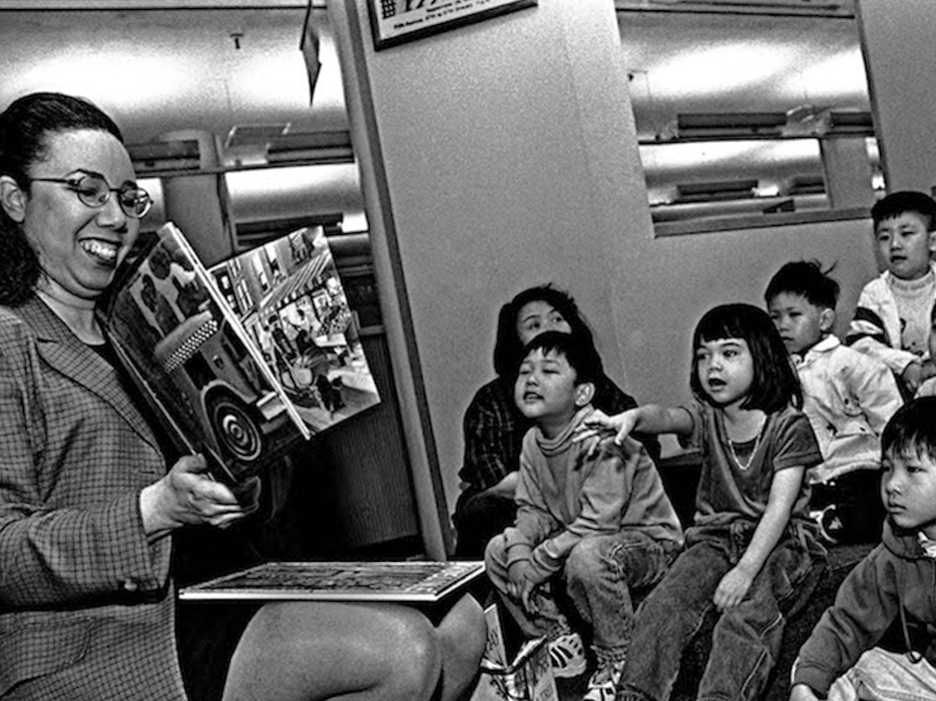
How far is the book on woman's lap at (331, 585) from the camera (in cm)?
127.0
